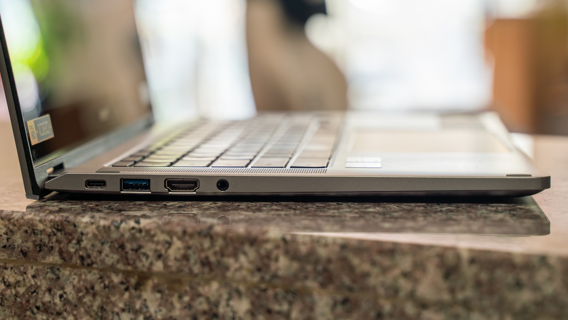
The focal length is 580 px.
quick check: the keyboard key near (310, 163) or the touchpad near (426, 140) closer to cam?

the keyboard key

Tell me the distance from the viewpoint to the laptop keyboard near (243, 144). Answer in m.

0.304 metres

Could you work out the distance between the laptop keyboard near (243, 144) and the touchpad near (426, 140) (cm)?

9.7 centimetres

